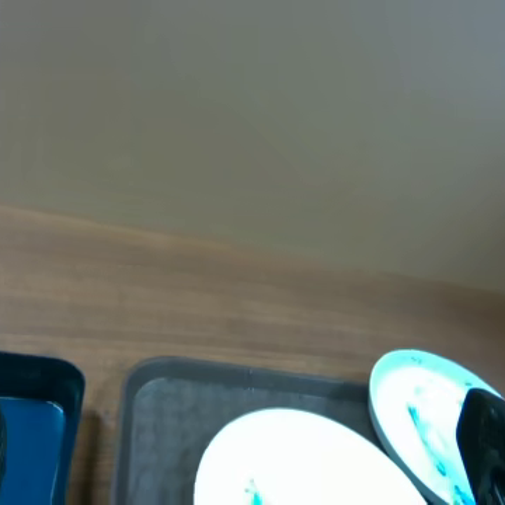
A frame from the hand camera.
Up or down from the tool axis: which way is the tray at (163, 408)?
To aim directly at the tray at (163, 408), the end effector must shift, in its own frame, down.
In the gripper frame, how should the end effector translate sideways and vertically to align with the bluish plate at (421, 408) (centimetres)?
The sideways and vertical offset from the gripper's axis to the bluish plate at (421, 408) is 18.8 centimeters to the right and 26.6 centimeters down.
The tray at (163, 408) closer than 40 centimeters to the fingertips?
yes
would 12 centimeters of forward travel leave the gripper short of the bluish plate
yes
